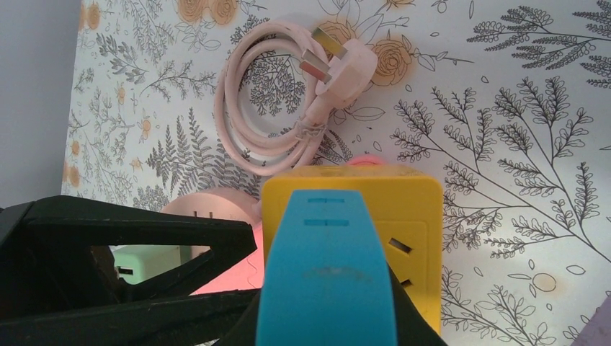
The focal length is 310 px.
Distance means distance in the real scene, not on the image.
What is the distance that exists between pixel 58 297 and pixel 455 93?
19.8cm

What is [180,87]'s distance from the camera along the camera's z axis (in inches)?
10.98

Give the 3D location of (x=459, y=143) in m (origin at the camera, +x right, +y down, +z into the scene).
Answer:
(0.080, -0.017, 0.162)

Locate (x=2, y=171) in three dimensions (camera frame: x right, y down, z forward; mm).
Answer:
(-416, -5, 420)

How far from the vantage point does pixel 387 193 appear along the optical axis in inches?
3.89

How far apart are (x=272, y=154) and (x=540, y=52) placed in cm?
16.3

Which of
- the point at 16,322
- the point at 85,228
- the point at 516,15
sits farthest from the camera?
the point at 516,15

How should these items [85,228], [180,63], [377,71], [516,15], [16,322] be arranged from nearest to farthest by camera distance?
[16,322], [85,228], [516,15], [377,71], [180,63]

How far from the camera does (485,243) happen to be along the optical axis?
0.159 meters

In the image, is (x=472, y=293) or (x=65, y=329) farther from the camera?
(x=472, y=293)

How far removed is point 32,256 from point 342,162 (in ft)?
0.506

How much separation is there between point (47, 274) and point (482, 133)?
197 mm

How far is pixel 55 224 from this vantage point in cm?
10.5

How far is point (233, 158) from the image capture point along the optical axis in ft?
0.800

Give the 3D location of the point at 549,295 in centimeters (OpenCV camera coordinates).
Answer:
(11.6, 5.7, 14.7)

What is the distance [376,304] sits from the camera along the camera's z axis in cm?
5.4

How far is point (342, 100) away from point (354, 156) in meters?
0.041

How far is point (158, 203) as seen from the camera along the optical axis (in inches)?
12.32

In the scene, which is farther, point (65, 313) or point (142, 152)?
point (142, 152)

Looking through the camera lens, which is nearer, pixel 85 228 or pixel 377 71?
pixel 85 228

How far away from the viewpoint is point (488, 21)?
15.1 cm

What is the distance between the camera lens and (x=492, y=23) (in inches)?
5.91

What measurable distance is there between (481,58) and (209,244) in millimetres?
157
